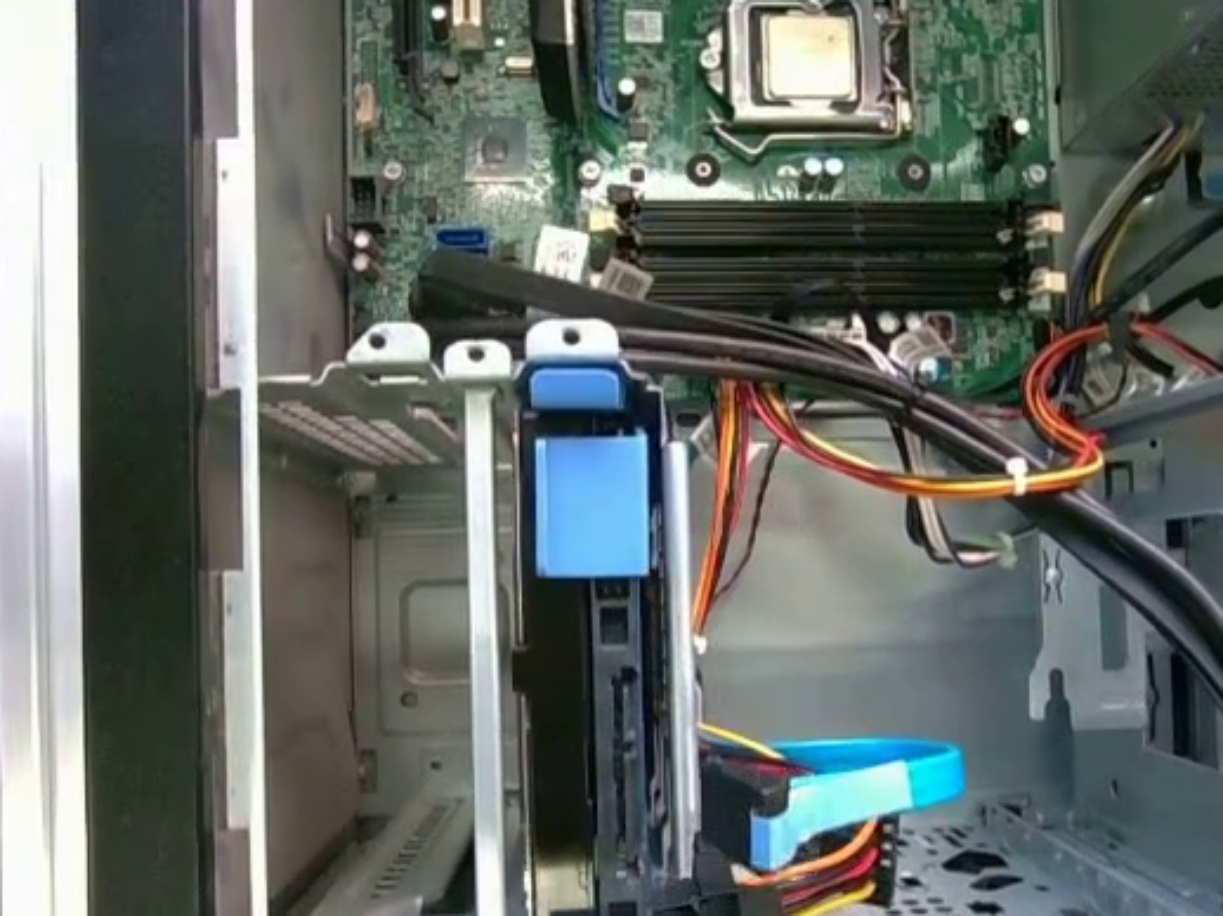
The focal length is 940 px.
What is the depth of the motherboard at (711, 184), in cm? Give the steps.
Actual span ≈ 24.0 cm
Edges: (350, 184), (1049, 184)
Apparent span = 1049 - 350 = 699 px
Distance from the camera = focal length × actual span / apparent span = 940 × 24.0 / 699 = 32.3 cm
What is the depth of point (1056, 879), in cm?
26.9
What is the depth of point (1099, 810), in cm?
31.3
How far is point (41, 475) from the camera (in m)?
0.323
